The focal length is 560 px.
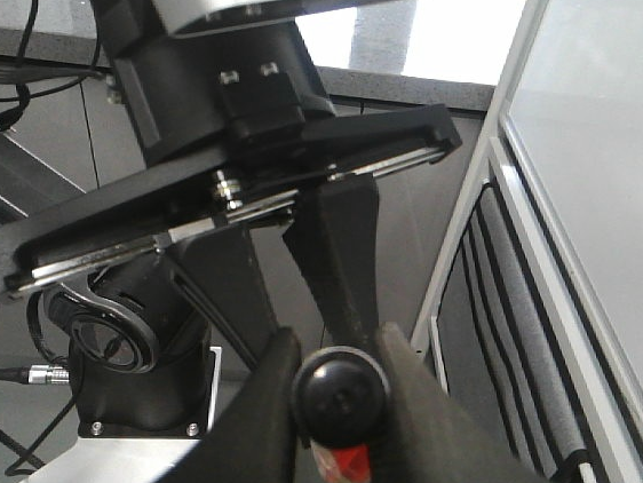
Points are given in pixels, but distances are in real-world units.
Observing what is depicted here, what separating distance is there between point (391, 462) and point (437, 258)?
90.5 centimetres

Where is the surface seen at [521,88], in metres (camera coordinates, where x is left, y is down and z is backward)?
(-0.249, -0.190, -0.687)

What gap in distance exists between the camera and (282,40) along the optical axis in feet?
0.550

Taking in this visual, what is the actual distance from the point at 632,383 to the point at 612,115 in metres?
0.221

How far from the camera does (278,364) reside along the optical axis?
9.6cm

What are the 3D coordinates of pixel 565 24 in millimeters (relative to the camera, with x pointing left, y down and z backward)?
(-259, -230, -584)

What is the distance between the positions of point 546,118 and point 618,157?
16.4 cm

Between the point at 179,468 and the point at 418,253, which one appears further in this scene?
the point at 418,253

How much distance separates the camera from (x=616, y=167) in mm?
457

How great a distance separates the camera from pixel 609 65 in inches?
19.10

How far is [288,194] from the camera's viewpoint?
177mm

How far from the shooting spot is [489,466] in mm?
67

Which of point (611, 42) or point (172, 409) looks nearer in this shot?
point (172, 409)

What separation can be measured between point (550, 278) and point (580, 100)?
0.574 ft

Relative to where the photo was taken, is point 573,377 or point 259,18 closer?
point 259,18

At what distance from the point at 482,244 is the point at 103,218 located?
663 mm

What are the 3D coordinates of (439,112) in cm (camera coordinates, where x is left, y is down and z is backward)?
(-4.3, -4.6, -19.9)

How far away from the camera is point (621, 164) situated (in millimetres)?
448

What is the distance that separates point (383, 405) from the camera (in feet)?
0.276

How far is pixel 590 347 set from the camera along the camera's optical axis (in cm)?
48.3

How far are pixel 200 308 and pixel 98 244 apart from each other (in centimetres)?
3.3

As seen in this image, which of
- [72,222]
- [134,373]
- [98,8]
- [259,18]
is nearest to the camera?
[259,18]

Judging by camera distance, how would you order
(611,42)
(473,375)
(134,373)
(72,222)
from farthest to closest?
(473,375), (611,42), (134,373), (72,222)
